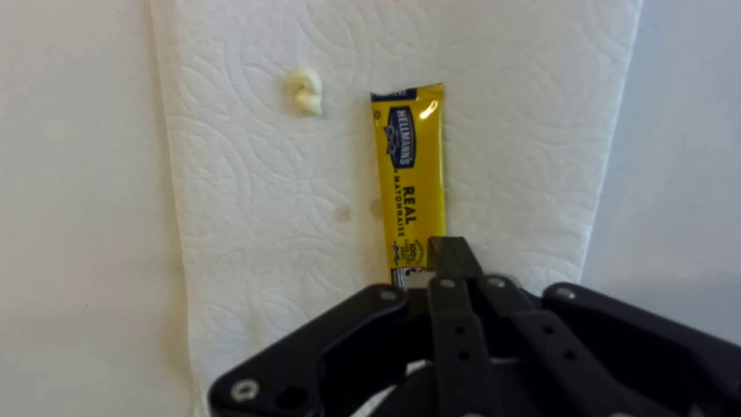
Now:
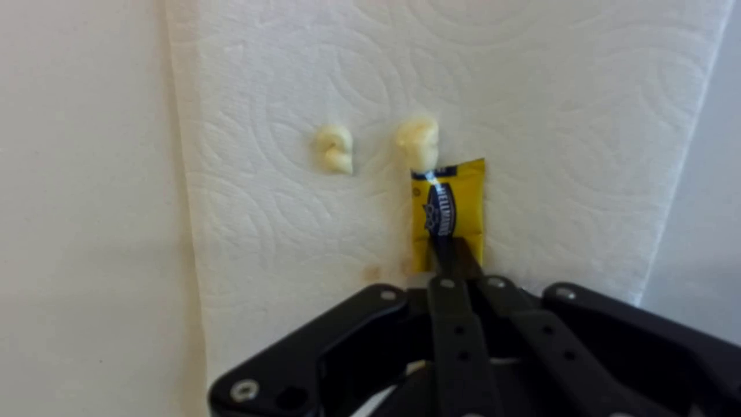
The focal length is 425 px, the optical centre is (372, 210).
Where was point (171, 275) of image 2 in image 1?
[152, 219]
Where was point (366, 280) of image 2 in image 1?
[338, 222]
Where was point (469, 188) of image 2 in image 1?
[430, 127]
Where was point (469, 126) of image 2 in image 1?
[428, 68]
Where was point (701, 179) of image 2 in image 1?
[646, 119]
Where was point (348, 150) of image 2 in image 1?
[317, 92]
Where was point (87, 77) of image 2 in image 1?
[72, 24]
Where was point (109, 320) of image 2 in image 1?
[93, 265]
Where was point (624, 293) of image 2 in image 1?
[576, 226]
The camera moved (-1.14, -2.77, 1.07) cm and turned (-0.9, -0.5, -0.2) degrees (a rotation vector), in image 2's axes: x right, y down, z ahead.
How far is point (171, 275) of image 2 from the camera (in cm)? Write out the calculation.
Match in image 1: (152, 219)
Lens distortion: small
Without the rotation = (152, 219) rotated by (0.9, 0.5, 0.2) degrees = (157, 212)
Parallax in y = 212 - 275 = -63 px
Pixels from centre = 212 - 210 = 2 px
Depth = (focal length · move down - pixels from centre · move ahead) / parallax = (425 · (-2.77) - 2 · 1.07) / (-63) = (-1177.25 - 2.14) / (-63) = -1179.39 / (-63) = 18.7 cm
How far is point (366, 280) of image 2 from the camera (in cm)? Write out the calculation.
Match in image 1: (338, 222)
Lens distortion: small
Without the rotation = (338, 222) rotated by (0.9, 0.5, 0.2) degrees = (342, 215)
Parallax in y = 215 - 280 = -65 px
Pixels from centre = 215 - 210 = 5 px
Depth = (focal length · move down - pixels from centre · move ahead) / parallax = (425 · (-2.77) - 5 · 1.07) / (-65) = (-1177.25 - 5.35) / (-65) = -1182.6 / (-65) = 18.2 cm
